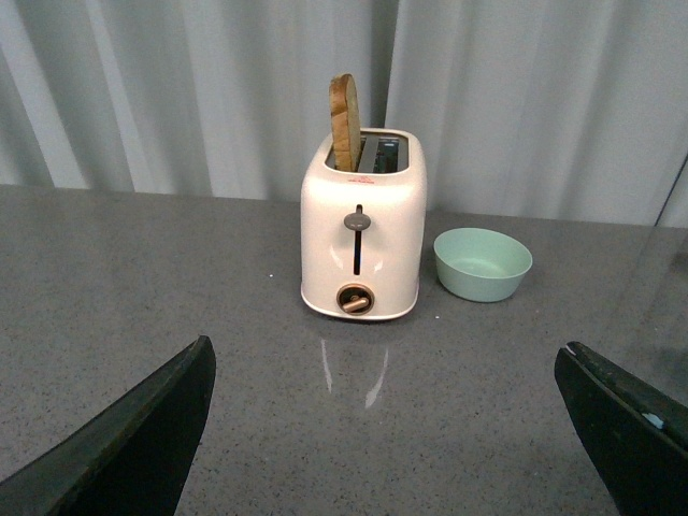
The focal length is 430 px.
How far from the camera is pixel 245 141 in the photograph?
2.300 feet

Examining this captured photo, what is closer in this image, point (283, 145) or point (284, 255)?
point (284, 255)

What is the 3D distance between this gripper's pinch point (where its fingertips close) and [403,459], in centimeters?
27.4

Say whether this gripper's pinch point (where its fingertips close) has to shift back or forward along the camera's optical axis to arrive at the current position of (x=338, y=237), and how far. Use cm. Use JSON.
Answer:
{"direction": "forward", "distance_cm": 31.1}

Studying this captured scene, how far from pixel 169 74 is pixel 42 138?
26.4 cm

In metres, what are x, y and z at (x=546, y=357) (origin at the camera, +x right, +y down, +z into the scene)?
(0.209, 0.096, 0.440)

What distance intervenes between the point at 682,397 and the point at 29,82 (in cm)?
95.6

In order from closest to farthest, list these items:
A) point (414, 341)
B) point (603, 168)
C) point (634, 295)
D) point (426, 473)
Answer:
1. point (426, 473)
2. point (414, 341)
3. point (634, 295)
4. point (603, 168)

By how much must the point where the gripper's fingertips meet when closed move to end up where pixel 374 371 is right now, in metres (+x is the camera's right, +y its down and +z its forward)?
(0.021, 0.083, 0.317)

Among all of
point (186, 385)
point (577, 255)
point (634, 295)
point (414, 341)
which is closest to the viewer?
point (186, 385)

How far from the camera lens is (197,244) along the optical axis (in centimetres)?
63.0

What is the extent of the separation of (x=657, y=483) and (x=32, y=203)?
921 mm

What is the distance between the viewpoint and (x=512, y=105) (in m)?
0.630

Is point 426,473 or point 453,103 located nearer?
point 426,473

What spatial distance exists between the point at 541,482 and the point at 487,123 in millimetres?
508

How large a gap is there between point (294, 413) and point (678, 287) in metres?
0.523

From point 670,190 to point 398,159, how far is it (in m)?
0.508

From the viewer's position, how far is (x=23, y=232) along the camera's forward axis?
0.656 metres

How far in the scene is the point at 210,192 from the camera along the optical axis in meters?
0.782

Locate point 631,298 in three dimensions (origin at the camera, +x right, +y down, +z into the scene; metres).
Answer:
(0.362, 0.043, 0.534)

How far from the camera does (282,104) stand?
0.684m

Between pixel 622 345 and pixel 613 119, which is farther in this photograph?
pixel 613 119

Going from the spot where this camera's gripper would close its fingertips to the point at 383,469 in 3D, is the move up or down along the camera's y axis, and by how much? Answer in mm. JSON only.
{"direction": "down", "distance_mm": 137}

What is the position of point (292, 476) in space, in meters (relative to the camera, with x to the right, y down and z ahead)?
(-0.038, 0.162, 0.324)

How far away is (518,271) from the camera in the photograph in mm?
530

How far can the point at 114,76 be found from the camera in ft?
2.121

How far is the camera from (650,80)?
23.40 inches
